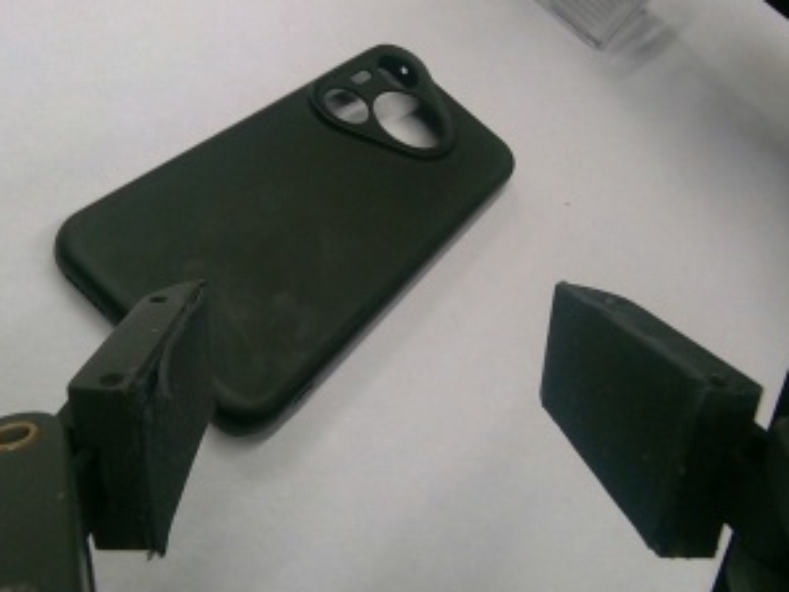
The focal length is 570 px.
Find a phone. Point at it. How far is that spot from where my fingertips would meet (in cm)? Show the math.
Where the fingertips would meet: pixel (372, 326), depth ≈ 11.2 cm
Phone: pixel (303, 211), depth ≈ 17.8 cm
Ahead = object depth - fingertip depth = 17.8 - 11.2 = 6.6 cm
Right of the fingertips ≈ -1.5 cm
Down from the fingertips ≈ -3.4 cm
Total distance = sqrt(ahead^2 + right^2 + down^2) = sqrt(6.6^2 + (-1.5)^2 + (-3.4)^2) = 7.6 cm
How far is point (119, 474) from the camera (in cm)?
7.2
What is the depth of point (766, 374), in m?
0.234
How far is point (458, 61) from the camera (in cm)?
26.5
